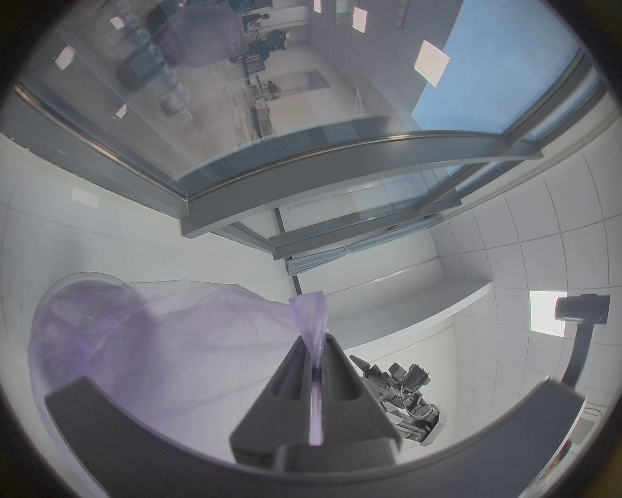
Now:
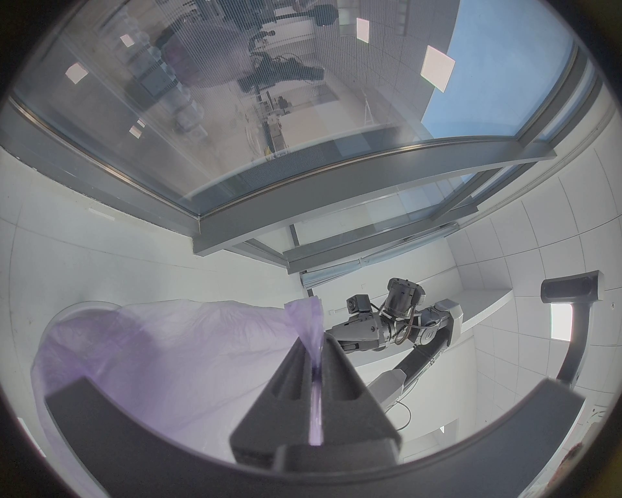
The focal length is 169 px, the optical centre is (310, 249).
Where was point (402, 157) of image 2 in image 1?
[390, 146]
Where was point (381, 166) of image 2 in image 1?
[368, 155]
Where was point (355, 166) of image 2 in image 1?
[342, 154]
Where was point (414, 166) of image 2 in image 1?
[401, 156]
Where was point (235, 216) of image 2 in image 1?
[220, 200]
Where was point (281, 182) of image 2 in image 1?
[267, 166]
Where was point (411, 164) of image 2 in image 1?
[397, 155]
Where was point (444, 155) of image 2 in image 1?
[431, 148]
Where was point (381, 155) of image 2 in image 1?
[368, 144]
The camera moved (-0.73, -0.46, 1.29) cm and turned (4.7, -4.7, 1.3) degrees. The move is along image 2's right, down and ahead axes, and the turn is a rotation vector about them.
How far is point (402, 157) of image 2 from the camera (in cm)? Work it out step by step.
In image 1: (390, 146)
Lens distortion: too large to triangulate
Depth by eye: about 58.1 cm
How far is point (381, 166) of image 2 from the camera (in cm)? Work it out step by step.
In image 1: (368, 155)
Lens distortion: too large to triangulate
Depth by eye: about 58.8 cm
